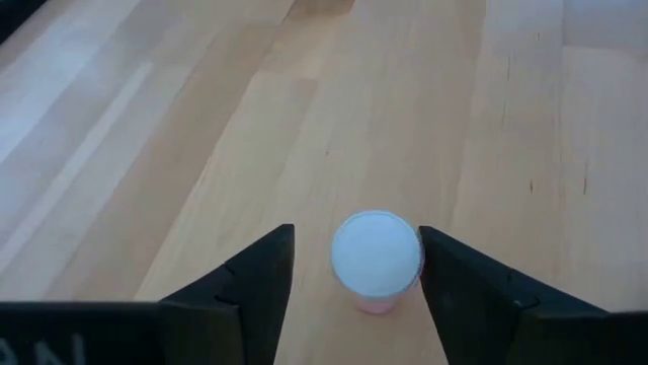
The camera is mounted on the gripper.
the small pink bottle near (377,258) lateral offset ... 0.2 inches right
